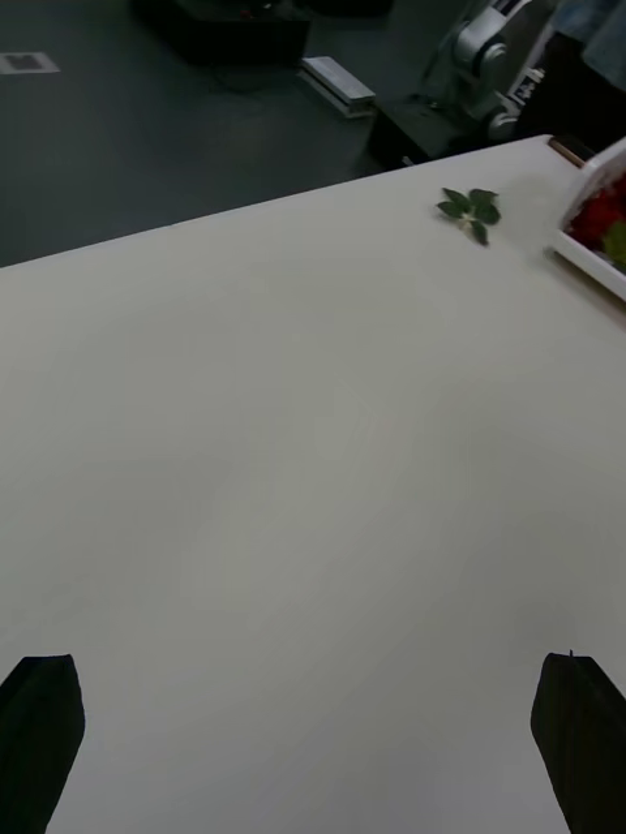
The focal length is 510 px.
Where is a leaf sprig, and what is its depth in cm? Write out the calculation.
Pixel: (475, 213)
Edges: (448, 199), (496, 222)
Size in the image = sqrt((496 - 448)^2 + (222 - 199)^2) = 53 px
Real size ≈ 7.8 cm
Distance from the camera = focal length * real size / size in the image = 510 * 7.8 / 53 = 75.1 cm
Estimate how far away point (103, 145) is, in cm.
179.8
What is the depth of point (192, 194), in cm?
178.9
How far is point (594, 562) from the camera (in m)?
0.451
